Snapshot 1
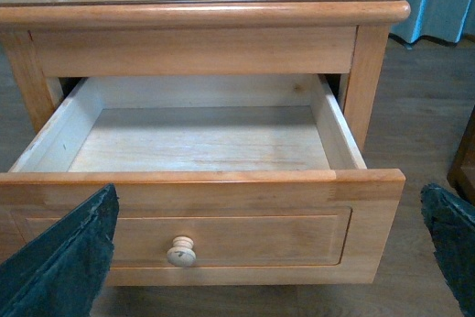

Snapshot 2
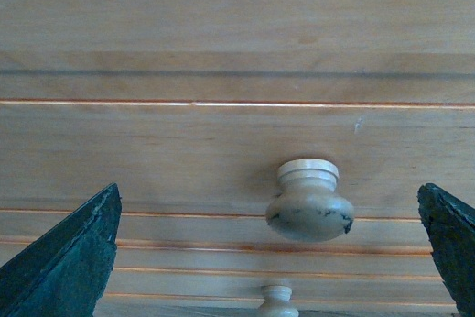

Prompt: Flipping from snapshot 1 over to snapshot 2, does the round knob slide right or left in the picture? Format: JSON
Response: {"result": "right"}

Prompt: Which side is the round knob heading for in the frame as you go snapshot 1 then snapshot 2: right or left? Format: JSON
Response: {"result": "right"}

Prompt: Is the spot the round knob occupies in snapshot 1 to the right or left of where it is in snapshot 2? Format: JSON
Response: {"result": "left"}

